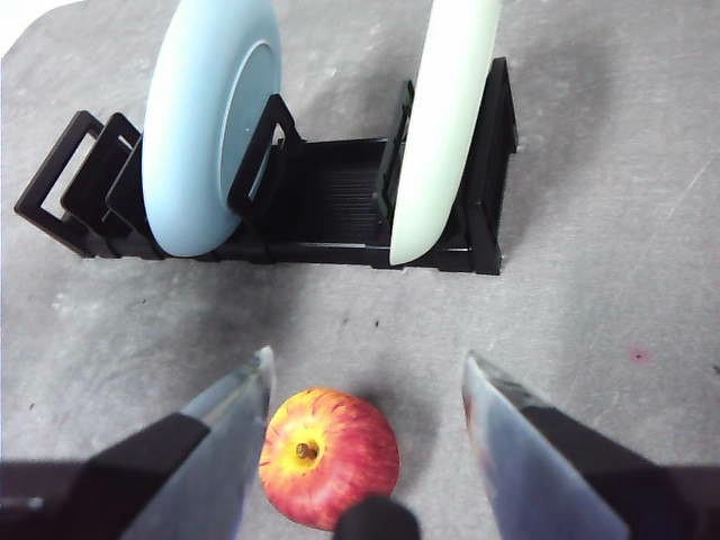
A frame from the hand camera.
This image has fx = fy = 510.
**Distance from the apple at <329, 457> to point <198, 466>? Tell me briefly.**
I get 17.3 cm.

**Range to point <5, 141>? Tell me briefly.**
Roughly 67.8 cm from the viewpoint.

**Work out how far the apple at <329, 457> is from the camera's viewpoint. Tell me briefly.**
The apple at <329, 457> sits about 24.8 cm away.

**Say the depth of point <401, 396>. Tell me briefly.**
Point <401, 396> sits about 31.9 cm away.

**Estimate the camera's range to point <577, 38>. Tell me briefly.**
It's roughly 42.2 cm from the lens.

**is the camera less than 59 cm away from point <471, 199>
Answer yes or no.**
Yes.

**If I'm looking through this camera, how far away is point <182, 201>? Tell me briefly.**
Maybe 29.7 cm.

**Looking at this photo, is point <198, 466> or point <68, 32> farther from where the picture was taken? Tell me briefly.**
Point <68, 32> lies farther out.

